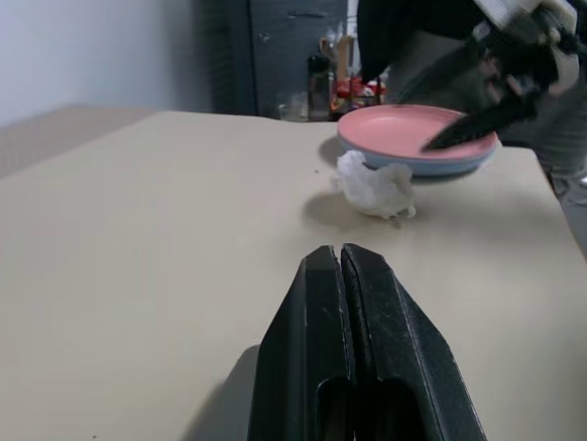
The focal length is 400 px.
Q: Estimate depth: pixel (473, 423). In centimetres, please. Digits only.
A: 5.5
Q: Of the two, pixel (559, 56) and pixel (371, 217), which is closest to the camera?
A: pixel (559, 56)
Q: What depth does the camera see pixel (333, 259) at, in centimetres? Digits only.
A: 8.3
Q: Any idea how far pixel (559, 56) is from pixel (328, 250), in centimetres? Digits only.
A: 27.7
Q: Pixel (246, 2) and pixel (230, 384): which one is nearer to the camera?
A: pixel (230, 384)
